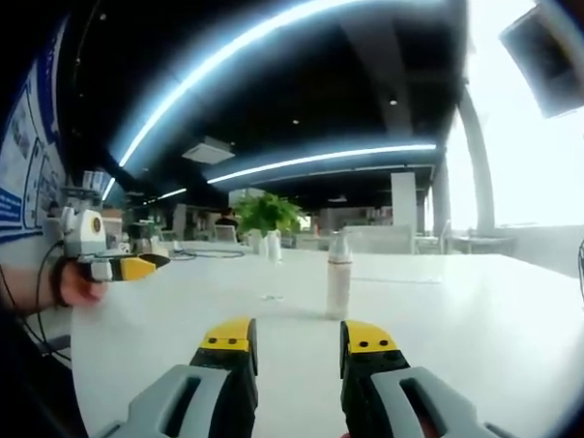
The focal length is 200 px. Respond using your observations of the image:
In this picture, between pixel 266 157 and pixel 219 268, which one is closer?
pixel 219 268

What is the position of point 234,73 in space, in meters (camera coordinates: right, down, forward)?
(-0.772, -1.870, 2.092)

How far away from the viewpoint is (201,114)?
2.84 m

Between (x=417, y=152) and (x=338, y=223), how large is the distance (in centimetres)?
263.9

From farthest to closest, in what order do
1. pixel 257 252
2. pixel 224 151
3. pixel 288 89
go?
pixel 224 151 > pixel 288 89 > pixel 257 252

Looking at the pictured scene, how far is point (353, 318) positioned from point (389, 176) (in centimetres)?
555.6

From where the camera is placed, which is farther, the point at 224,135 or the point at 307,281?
the point at 224,135

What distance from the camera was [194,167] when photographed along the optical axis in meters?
4.58

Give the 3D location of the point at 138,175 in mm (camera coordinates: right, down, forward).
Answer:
(-4400, -1262, 4575)

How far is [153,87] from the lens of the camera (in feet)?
6.45

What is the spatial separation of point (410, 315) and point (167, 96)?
3459 millimetres

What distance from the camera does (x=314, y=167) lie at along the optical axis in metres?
4.79

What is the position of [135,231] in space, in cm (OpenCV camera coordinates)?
(-43.9, 3.1, 45.3)

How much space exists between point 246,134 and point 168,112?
1.53 m

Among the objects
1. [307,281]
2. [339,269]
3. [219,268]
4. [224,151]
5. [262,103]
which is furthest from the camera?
[224,151]

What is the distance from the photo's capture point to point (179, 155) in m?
3.98

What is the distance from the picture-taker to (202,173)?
491.2 cm

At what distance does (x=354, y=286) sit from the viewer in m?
0.43

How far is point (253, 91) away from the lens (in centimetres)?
244.6

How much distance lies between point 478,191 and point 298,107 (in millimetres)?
2793

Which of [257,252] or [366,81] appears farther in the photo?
[366,81]

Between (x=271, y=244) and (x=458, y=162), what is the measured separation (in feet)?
10.93

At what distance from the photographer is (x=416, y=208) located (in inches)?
180.76
